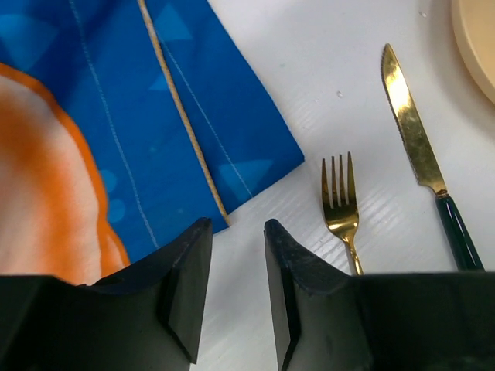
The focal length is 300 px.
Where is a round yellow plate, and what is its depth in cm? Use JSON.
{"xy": [473, 15], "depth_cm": 21.3}
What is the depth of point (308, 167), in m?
0.205
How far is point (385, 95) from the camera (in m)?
0.214
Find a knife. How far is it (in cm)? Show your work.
Location: (416, 143)
Endpoints: (412, 166), (434, 157)
Span in the image = √((434 − 412)² + (166 − 157)²) = 24 px
Physical span ≈ 1.7 cm
Distance from the camera = focal length × physical span / span in the image = 300 × 1.7 / 24 = 21.2 cm
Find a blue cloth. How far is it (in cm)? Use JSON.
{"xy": [87, 48], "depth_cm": 19.7}
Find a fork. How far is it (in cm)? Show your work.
Location: (341, 212)
Endpoints: (325, 217), (357, 213)
Span in the image = √((357 − 325)² + (217 − 213)²) = 32 px
Physical span ≈ 2.2 cm
Distance from the camera = focal length × physical span / span in the image = 300 × 2.2 / 32 = 20.6 cm
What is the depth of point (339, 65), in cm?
21.5
